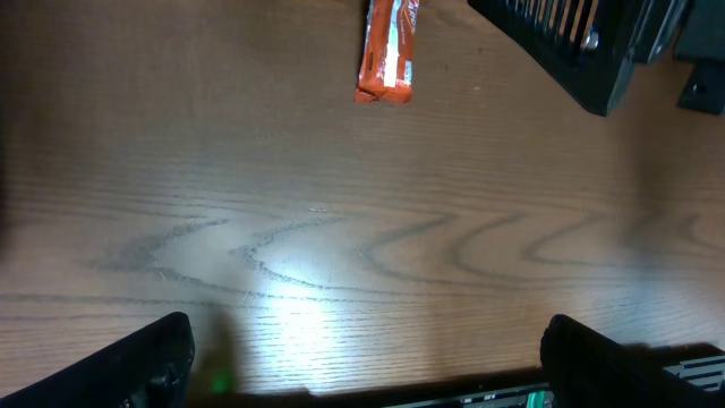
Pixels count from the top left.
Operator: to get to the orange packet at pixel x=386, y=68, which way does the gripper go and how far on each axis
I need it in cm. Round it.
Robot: Right: 2 centimetres, up: 4 centimetres and forward: 25 centimetres
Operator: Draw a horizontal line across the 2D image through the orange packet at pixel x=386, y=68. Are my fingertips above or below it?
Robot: Below
